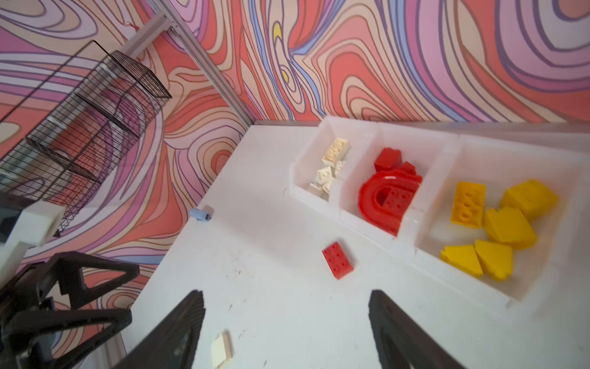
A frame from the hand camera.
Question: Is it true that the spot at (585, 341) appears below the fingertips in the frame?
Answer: Yes.

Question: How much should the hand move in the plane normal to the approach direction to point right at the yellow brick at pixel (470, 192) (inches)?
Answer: Right 10.5 in, down 2.2 in.

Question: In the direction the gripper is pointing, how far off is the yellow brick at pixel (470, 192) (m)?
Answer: Approx. 0.202 m.

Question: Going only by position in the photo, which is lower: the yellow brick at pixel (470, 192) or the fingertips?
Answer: The fingertips.

